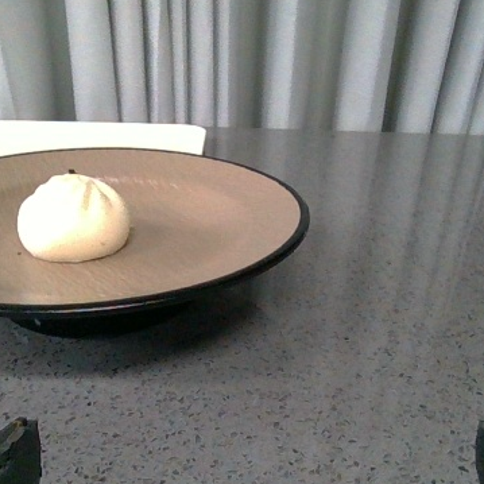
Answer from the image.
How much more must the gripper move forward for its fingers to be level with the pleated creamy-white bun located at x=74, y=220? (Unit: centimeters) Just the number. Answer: 17.7
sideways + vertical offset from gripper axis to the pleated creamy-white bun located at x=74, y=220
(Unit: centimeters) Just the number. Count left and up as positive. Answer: [7.2, -2.3]
